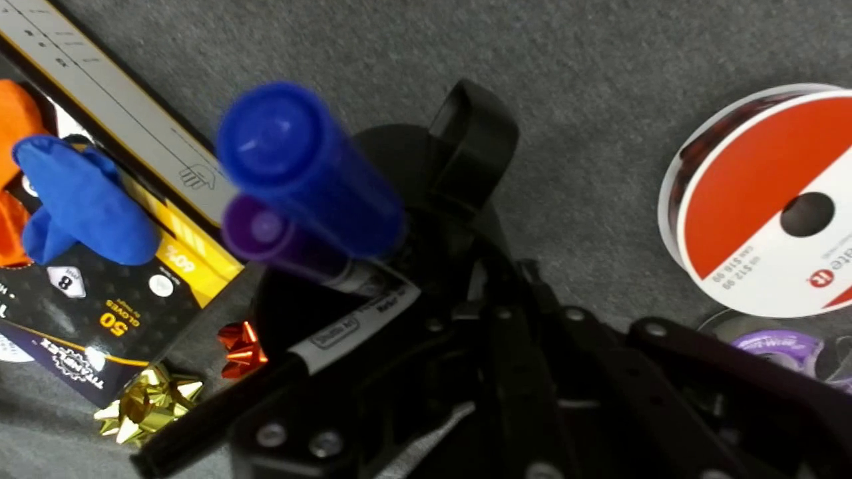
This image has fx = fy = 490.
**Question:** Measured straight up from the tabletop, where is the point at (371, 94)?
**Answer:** It's 0.0 cm up.

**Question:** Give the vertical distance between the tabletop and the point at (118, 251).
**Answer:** Its height is 7.3 cm.

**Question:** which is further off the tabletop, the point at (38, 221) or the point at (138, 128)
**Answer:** It's the point at (38, 221).

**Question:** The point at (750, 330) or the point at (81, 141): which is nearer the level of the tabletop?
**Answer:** It's the point at (750, 330).

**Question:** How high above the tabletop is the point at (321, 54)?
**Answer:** It's 0.0 cm up.

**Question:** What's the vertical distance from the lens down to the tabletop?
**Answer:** It's 23.2 cm up.

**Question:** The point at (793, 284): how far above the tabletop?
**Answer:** Its height is 2.4 cm.

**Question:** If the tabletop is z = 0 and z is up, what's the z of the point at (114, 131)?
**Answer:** Its height is 4.5 cm.

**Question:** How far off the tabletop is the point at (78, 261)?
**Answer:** It's 6.0 cm up.

